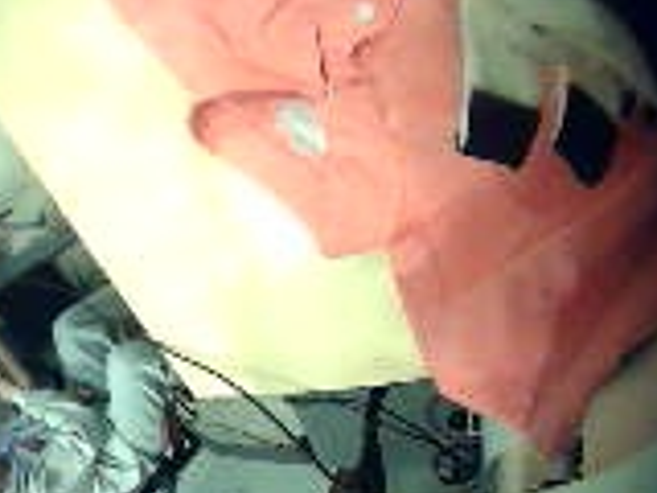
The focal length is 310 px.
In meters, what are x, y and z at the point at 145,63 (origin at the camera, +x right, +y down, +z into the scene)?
(-0.136, -0.171, 0.225)

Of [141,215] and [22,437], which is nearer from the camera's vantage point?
[141,215]

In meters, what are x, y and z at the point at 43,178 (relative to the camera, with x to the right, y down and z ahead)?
(-0.352, -0.115, 0.286)

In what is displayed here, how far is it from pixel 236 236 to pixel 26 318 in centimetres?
177.8

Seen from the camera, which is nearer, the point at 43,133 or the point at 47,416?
the point at 43,133

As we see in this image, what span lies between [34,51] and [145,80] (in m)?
0.169

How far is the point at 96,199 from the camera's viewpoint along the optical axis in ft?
0.949

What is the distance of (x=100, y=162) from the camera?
0.881 ft

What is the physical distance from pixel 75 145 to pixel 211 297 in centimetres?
23.8

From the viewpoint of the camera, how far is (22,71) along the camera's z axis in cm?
22.4

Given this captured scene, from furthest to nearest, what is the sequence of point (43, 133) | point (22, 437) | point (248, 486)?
point (248, 486), point (22, 437), point (43, 133)

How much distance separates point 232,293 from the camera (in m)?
0.312

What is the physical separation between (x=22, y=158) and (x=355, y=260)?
1850 mm

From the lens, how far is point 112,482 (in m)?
0.652

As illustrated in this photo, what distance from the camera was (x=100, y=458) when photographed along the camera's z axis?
2.094 feet

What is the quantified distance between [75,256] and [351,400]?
5.465ft

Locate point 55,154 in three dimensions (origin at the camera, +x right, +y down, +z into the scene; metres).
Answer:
(-0.304, -0.135, 0.269)

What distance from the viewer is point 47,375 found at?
1061mm

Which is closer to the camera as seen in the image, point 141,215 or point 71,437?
point 141,215

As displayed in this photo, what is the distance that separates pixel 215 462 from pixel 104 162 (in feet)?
6.835

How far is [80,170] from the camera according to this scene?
0.901 ft

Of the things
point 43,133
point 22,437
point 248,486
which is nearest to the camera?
point 43,133

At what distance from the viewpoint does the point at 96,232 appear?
0.309 meters
